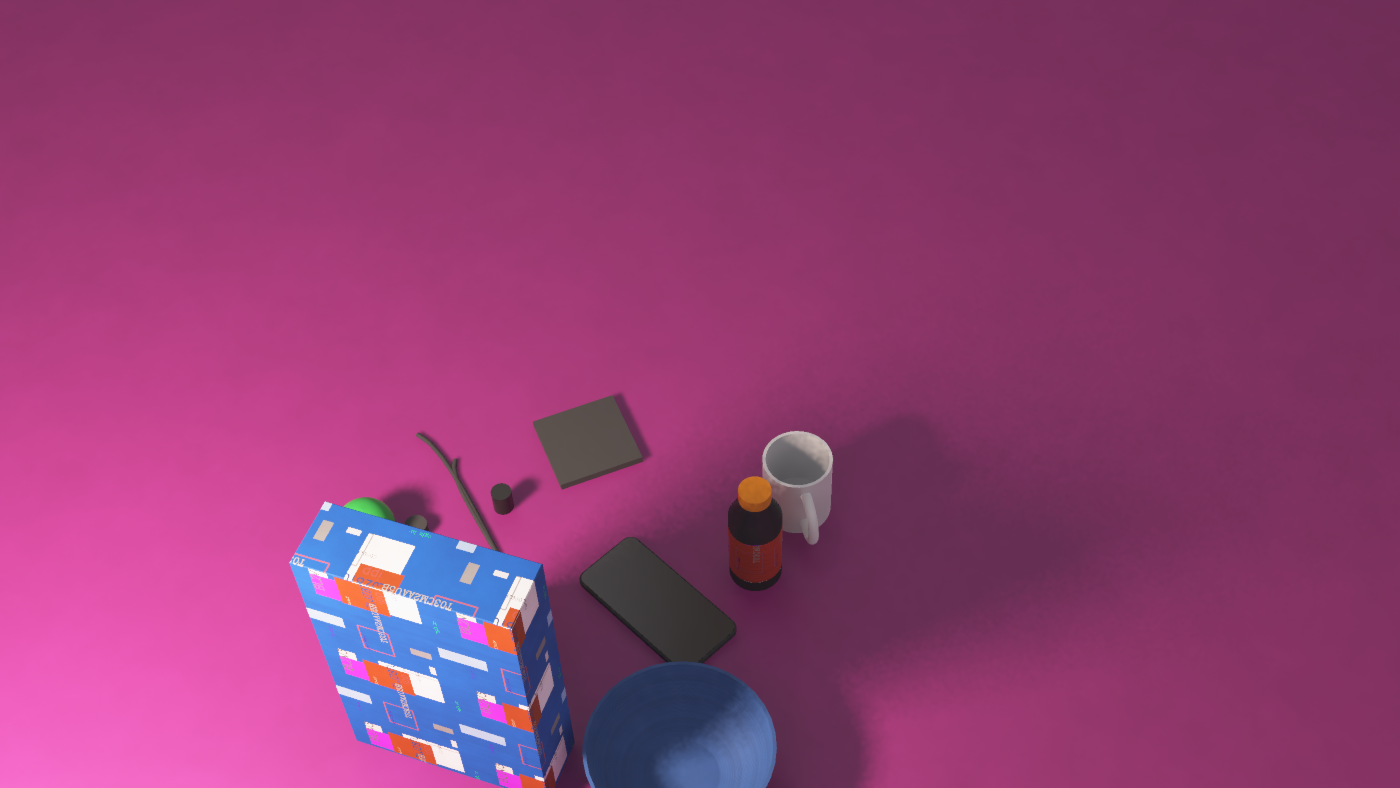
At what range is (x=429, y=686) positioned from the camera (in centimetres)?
146.7

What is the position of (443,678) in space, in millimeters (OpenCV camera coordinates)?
(-206, 229, 1446)

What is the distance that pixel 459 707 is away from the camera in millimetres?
1478

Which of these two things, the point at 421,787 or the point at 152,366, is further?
the point at 152,366

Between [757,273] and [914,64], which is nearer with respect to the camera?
[757,273]

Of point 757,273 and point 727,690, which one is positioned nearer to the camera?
point 727,690

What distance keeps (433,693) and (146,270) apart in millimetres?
740

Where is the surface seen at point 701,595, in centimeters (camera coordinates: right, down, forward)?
(0.1, 18.8, 168.3)

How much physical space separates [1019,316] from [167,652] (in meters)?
0.919

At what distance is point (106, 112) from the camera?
2137 millimetres

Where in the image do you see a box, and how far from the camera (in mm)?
(438, 647), 1405 mm

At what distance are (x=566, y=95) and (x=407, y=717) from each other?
0.874 metres

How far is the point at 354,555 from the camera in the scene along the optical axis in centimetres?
138.3

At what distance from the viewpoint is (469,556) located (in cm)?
137.9

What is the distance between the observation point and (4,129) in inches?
83.61

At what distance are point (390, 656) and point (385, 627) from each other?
4.7cm

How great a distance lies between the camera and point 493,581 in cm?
136.5

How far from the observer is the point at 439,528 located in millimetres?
1749
